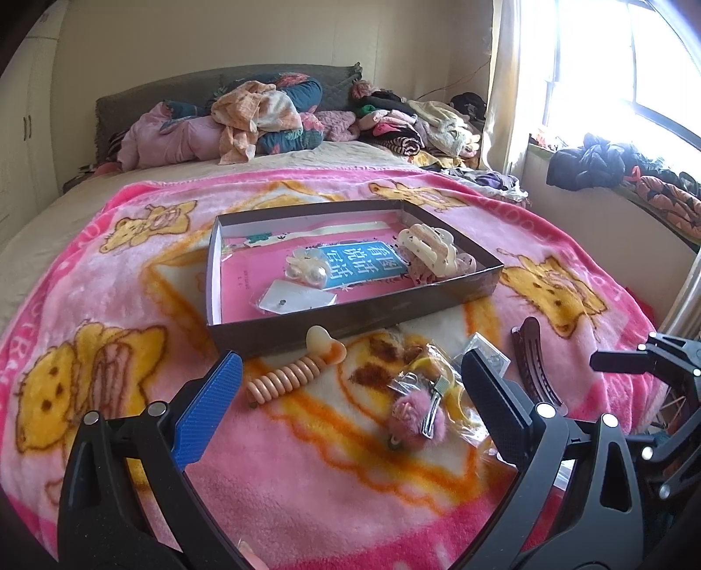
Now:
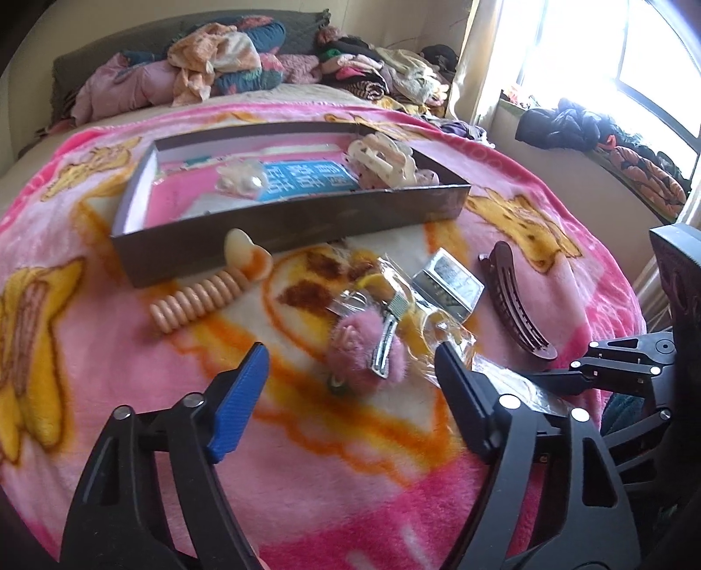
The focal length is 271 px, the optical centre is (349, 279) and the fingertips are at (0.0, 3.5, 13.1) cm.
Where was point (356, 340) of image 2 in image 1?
[412, 413]
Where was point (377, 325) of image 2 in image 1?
[426, 403]
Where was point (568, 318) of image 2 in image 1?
[585, 378]
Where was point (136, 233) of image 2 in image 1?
[231, 325]
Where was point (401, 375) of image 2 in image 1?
[442, 436]
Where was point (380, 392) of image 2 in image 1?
[427, 448]
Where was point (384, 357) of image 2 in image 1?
[431, 423]
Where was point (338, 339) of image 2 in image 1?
[398, 412]
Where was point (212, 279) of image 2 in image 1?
[298, 364]
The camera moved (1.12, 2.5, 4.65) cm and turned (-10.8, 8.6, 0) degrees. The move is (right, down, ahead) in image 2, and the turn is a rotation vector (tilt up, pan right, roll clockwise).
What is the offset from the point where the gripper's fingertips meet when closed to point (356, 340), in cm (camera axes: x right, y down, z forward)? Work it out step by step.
Same point in image 1: (412, 413)
Lens distortion: too large to triangulate
Depth: about 11.1 cm
Right of the camera = (x - centre x) * depth / focal length = (356 - 349) * 11.1 / 271 = 0.3 cm
Down from the camera = (y - centre y) * depth / focal length = (340 - 279) * 11.1 / 271 = 2.5 cm
From the fingertips = (right, down, depth) - fingertips = (0.3, 2.5, 11.1) - (0.0, 3.5, 13.1) = (0.3, -1.0, -2.0) cm
Between the fingers? maybe
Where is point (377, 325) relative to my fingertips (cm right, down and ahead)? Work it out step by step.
Same point in image 1: (426, 403)
Lens distortion: too large to triangulate
Depth: about 11.9 cm
Right of the camera = (x - centre x) * depth / focal length = (377 - 349) * 11.9 / 271 = 1.2 cm
Down from the camera = (y - centre y) * depth / focal length = (325 - 279) * 11.9 / 271 = 2.0 cm
From the fingertips = (right, down, depth) - fingertips = (1.2, 2.0, 11.9) - (0.0, 3.5, 13.1) = (1.2, -1.5, -1.2) cm
Between the fingers? maybe
